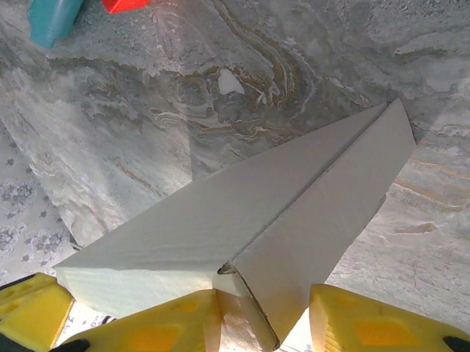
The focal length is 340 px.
<question>To push the teal plastic cylinder @ [59, 2] aside, should the gripper travel along the left or right part of the frame?</question>
<answer>Left</answer>
<question>If the teal plastic cylinder @ [59, 2] were knocked straight sideways toward the farther of the photo's left and right edges, which edge would it head for, right or left?</question>
<answer>Right</answer>
